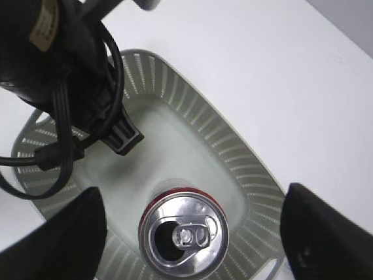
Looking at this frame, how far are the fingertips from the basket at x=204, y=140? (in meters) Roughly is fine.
~0.24 metres.
